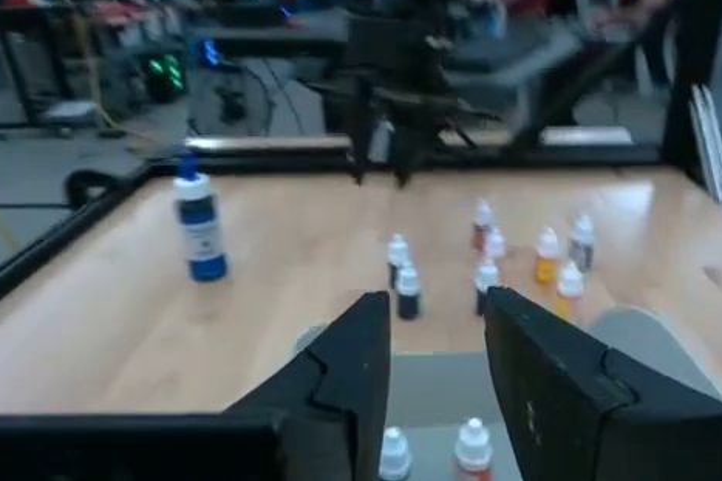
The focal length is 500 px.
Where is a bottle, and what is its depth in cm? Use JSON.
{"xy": [192, 186], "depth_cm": 41.6}
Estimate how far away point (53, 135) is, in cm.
354.3
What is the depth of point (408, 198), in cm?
60.0
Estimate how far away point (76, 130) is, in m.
3.541
